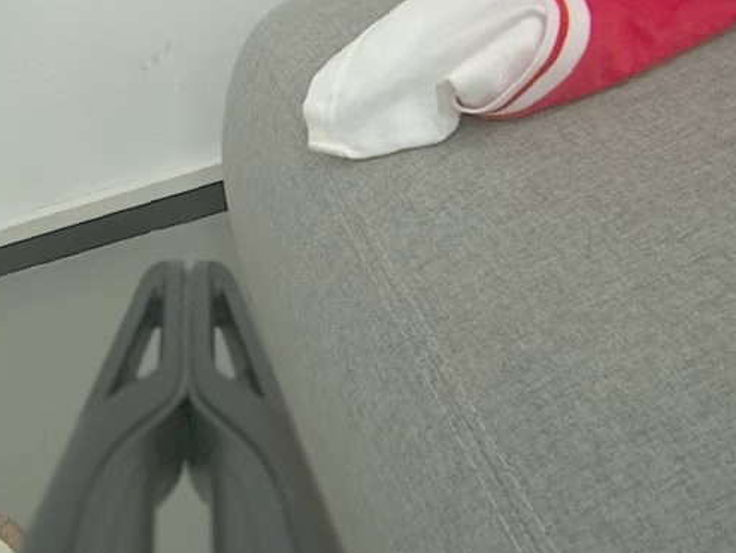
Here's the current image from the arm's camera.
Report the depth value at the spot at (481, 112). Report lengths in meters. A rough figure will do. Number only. 0.28
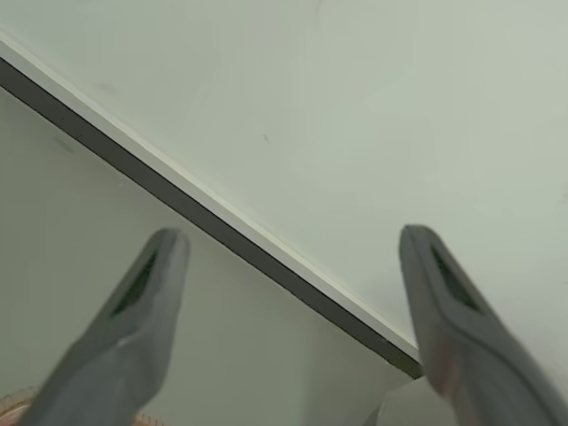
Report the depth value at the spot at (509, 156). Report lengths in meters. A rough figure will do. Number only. 0.71
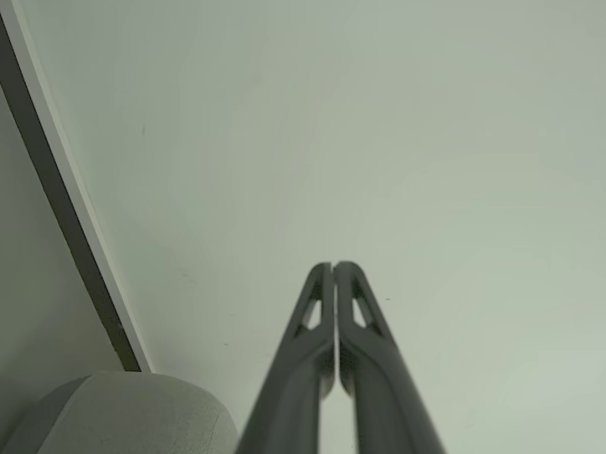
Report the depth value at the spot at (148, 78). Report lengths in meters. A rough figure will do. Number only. 0.61
